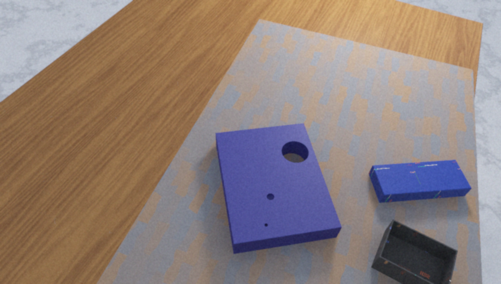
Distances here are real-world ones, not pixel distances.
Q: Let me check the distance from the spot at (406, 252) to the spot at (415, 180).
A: 10.2 cm
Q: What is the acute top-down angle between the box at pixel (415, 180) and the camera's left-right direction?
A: 6 deg
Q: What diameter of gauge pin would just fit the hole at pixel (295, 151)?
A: 3.8 cm
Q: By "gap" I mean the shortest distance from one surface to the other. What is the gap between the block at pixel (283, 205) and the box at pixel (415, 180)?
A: 7.4 cm
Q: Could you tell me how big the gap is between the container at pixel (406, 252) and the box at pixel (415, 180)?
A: 4.1 cm
